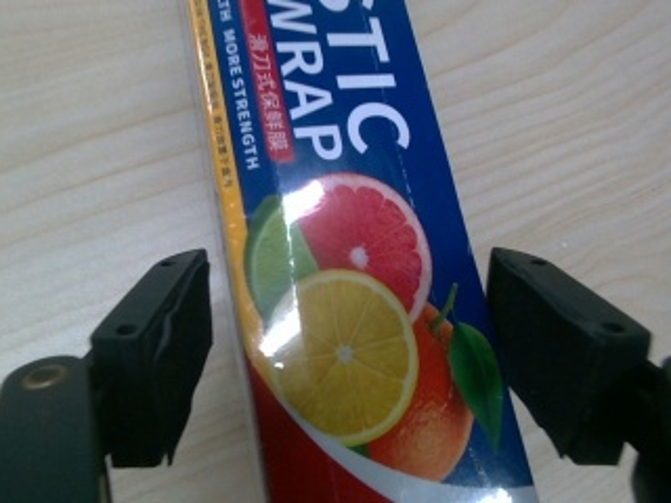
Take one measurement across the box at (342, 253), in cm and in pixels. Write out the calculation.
Real span ≈ 4.7 cm
Edge pixels: (231, 272), (465, 232)
Span in pixels = √((465 - 231)² + (272 - 232)²) = 237 px
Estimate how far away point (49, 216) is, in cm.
13.2
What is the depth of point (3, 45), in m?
0.14
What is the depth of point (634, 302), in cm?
15.7
